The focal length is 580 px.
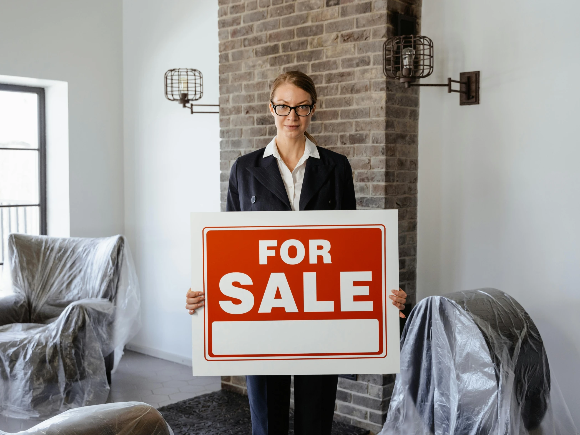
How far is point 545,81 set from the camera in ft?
8.52

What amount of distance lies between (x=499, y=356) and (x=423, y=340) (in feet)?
1.09

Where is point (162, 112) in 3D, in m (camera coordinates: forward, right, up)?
(4.27, -0.95, 0.78)

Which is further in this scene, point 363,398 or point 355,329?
point 363,398

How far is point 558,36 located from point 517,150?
20.6 inches

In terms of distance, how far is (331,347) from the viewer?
5.49ft

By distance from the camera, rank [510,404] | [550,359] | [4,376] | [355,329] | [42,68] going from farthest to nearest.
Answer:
1. [42,68]
2. [4,376]
3. [550,359]
4. [510,404]
5. [355,329]

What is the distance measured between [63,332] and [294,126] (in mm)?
2141

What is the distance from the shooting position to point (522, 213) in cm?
271

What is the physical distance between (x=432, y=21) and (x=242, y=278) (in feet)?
6.38

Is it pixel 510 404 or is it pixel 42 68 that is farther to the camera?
pixel 42 68

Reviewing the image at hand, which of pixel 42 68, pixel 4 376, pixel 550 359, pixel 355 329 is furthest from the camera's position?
pixel 42 68

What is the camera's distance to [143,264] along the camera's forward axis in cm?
451

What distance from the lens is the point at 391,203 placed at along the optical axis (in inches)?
115

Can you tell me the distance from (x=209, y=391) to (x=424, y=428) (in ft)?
5.58

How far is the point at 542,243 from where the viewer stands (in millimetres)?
2649

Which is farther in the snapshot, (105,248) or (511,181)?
(105,248)

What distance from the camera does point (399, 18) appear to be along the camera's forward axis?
2.85 m

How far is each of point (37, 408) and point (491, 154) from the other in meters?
2.73

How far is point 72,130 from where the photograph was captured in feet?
14.0

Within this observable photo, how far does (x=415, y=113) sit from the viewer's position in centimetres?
304

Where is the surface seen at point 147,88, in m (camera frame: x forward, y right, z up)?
(4.39, -1.08, 0.98)

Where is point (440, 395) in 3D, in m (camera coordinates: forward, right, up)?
(2.29, 0.59, -0.70)
